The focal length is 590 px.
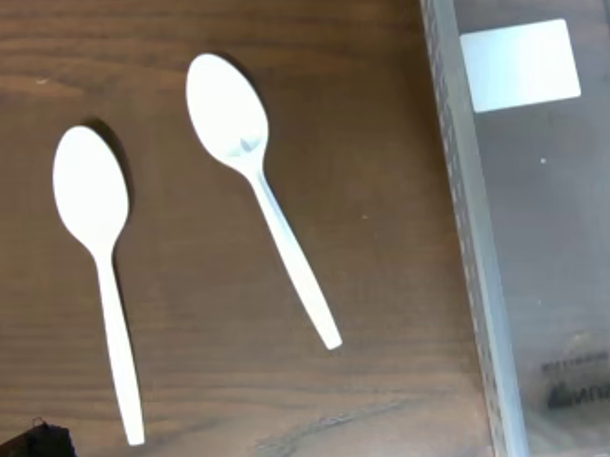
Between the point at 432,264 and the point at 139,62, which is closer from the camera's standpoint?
the point at 432,264

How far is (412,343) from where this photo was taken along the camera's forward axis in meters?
0.311

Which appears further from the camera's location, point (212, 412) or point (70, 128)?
point (70, 128)

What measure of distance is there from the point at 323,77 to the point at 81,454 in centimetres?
24.0

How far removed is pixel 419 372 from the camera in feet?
1.016

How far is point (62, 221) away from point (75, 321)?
5.5cm

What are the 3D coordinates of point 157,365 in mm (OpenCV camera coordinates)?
(-78, 73, 319)

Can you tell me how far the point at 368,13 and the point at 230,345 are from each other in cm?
19.8

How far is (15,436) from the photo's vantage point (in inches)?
12.56

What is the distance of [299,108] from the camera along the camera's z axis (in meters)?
0.330

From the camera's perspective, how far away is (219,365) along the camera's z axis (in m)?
0.317

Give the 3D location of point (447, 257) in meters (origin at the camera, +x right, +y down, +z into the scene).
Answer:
(0.077, 0.016, 0.316)

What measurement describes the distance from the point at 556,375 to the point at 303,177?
17.3cm

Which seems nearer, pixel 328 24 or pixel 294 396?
pixel 294 396

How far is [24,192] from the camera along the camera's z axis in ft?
1.094

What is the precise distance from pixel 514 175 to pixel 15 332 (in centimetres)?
28.2

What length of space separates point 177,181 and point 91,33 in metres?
0.097

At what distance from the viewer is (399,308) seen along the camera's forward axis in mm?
314

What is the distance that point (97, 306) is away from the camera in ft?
1.063

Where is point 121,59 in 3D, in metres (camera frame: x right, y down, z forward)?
(-0.101, -0.094, 0.339)

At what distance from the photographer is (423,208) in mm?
319
